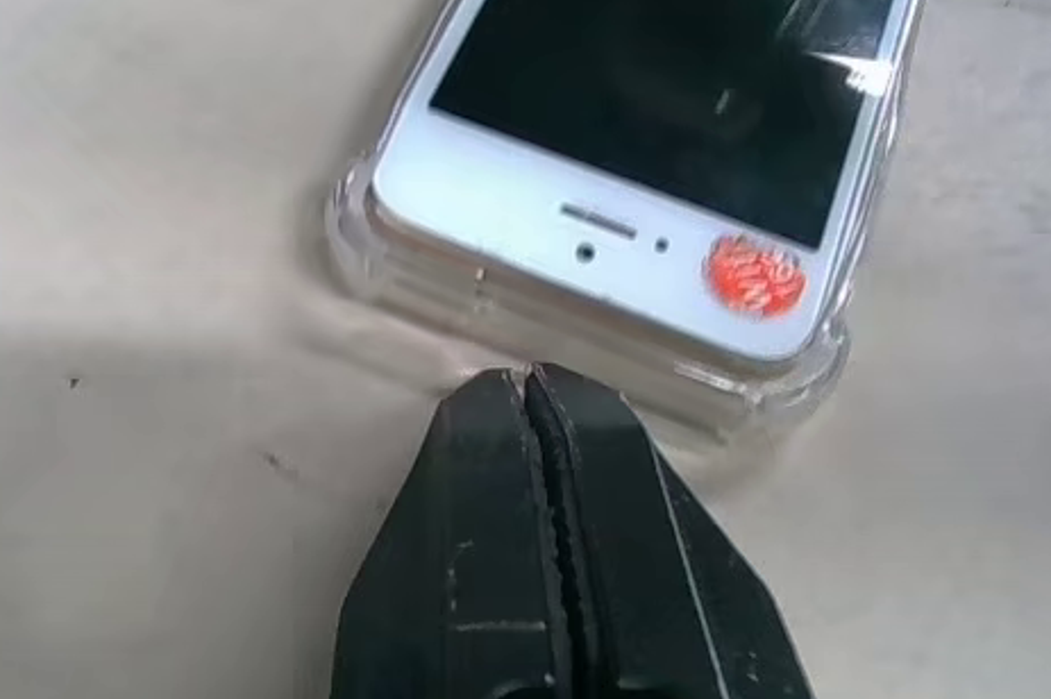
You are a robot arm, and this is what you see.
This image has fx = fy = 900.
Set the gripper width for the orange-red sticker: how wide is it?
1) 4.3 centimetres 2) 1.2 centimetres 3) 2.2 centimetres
2
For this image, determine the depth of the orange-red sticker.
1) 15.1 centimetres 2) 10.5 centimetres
2
